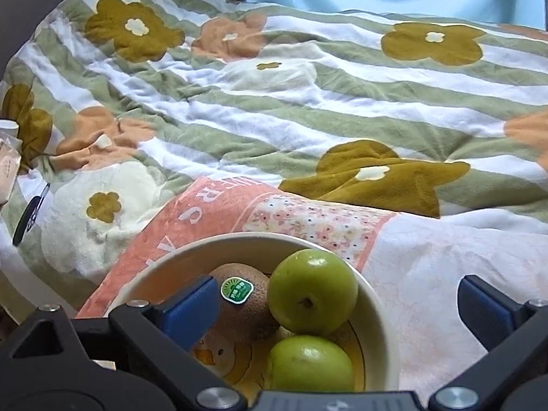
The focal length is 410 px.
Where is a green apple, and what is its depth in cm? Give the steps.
Location: (311, 288)
Edge pixels: (268, 289), (357, 294)
Size in the image = sqrt((357 - 268)^2 + (294 - 289)^2) = 89 px
Real size: about 5.2 cm
Depth = focal length * real size / size in the image = 410 * 5.2 / 89 = 24.0 cm
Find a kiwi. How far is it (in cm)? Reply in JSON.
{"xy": [247, 322], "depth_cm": 23.4}
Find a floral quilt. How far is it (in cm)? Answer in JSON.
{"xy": [135, 96], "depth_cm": 90.8}
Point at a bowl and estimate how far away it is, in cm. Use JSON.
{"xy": [365, 337], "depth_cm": 23.1}
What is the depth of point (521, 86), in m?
0.816
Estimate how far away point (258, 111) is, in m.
0.824
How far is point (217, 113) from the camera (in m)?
0.842
